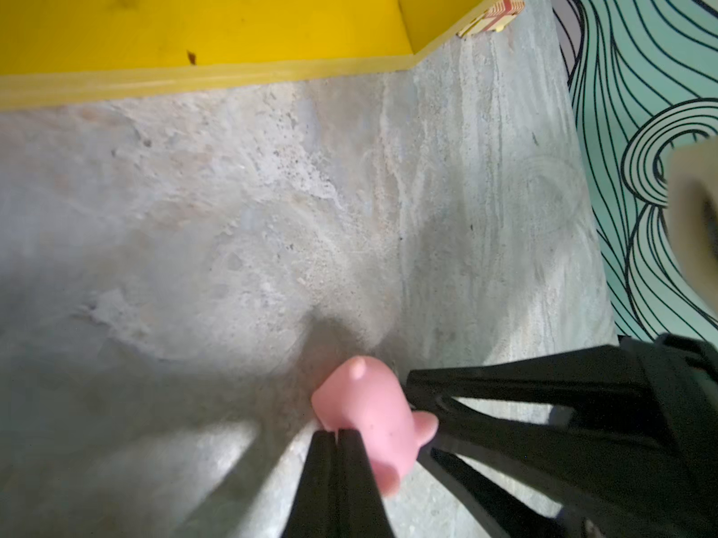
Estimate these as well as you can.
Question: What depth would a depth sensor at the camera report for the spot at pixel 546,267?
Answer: 10.7 in

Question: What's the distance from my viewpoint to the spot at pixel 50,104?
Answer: 2.6 in

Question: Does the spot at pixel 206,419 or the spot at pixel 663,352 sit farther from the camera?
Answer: The spot at pixel 663,352

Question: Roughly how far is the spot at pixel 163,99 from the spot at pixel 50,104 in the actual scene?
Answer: 1.0 in

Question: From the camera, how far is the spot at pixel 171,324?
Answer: 3.1 in

